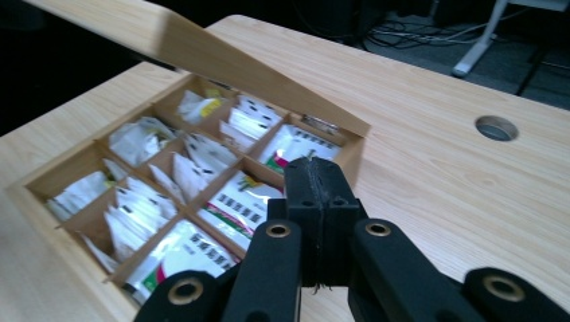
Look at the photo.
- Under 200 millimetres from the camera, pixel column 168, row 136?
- No
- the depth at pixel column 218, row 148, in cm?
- 26.8 centimetres
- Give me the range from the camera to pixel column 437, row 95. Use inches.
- 16.5 inches
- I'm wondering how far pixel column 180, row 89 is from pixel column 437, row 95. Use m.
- 0.350 metres
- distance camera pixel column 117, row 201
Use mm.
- 246 millimetres
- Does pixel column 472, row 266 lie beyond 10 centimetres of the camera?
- Yes
